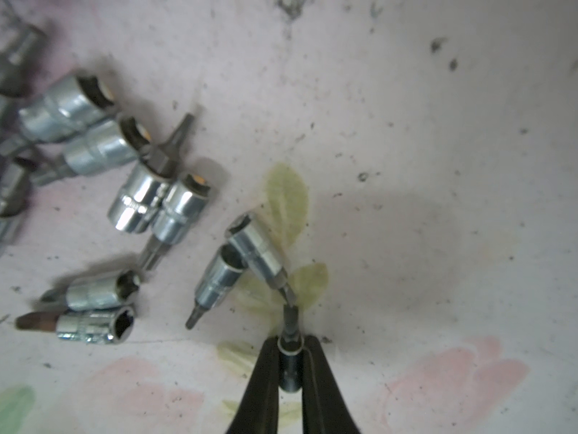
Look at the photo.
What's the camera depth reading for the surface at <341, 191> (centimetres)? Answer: About 7.3 cm
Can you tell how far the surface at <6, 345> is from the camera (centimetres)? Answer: About 9.5 cm
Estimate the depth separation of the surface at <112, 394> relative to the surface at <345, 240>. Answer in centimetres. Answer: About 2.7 cm
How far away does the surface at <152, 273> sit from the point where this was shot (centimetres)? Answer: About 8.3 cm
